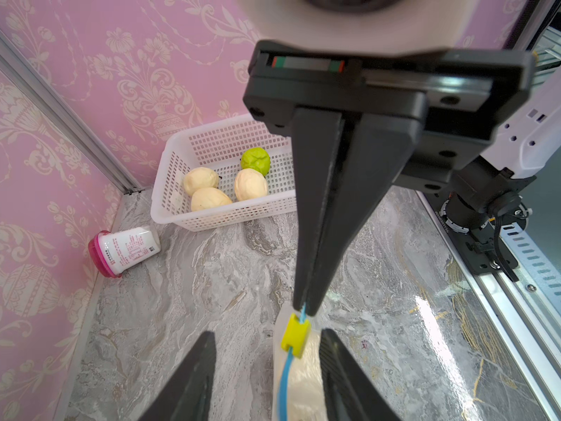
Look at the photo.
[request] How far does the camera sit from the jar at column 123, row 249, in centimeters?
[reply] The jar at column 123, row 249 sits about 46.9 centimeters away.
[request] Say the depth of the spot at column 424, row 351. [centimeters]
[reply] 36.9 centimeters or so.
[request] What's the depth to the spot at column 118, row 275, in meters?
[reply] The depth is 0.488 meters.
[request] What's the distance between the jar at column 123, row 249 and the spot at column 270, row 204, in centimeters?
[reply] About 31.3 centimeters apart.
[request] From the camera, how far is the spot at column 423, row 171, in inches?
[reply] Estimated at 4.9 inches.
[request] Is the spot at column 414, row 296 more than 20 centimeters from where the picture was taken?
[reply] Yes
